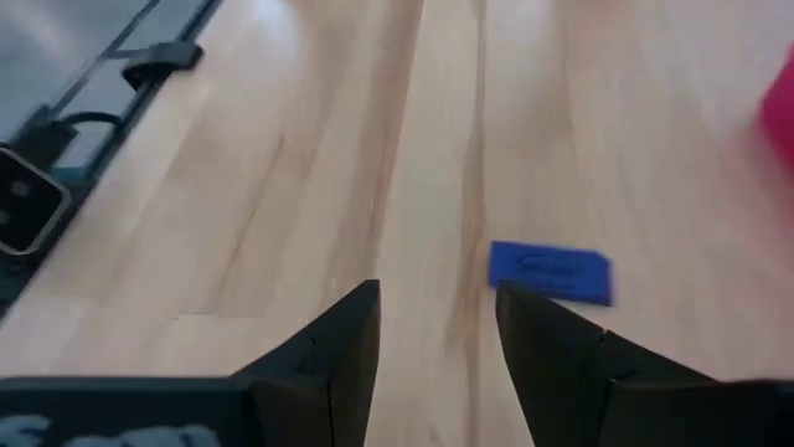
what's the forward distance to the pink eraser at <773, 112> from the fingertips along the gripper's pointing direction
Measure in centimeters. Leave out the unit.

9.7

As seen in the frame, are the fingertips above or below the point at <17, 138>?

below

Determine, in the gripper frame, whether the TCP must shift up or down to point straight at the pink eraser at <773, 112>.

up

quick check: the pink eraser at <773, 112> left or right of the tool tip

right

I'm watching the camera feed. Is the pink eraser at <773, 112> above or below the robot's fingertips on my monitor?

above

